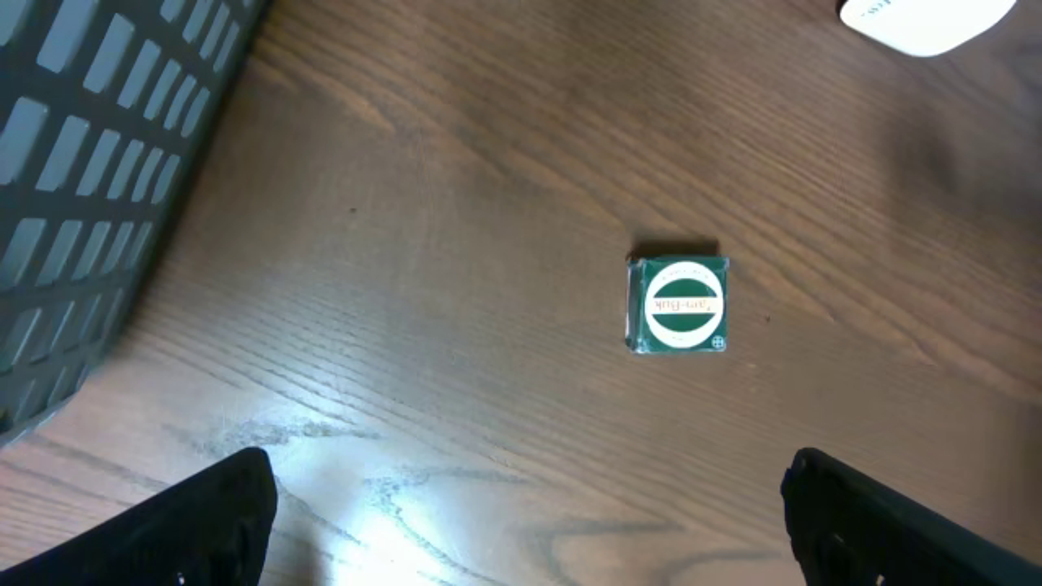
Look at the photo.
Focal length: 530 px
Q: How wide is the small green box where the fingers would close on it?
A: Approximately 0.07 m
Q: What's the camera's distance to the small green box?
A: Approximately 0.34 m
